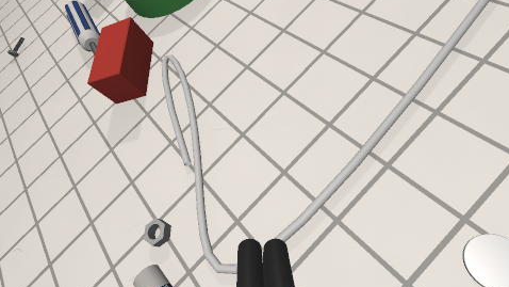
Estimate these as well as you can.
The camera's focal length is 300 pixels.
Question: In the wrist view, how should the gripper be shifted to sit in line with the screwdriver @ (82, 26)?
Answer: 6.0 inches to the left, then 3.4 inches up.

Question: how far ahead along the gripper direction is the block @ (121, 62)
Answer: Approximately 4.7 inches.

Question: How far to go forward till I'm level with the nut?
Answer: Approximately 2.1 inches.

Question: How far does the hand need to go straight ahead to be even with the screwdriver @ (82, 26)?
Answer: Approximately 7.7 inches.

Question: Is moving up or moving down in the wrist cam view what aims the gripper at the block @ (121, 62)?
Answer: Up.

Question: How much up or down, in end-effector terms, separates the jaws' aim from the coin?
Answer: 0.1 inches down.

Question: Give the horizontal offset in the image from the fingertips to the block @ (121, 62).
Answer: 3.6 inches to the left.

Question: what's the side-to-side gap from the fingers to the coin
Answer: 3.4 inches to the right.

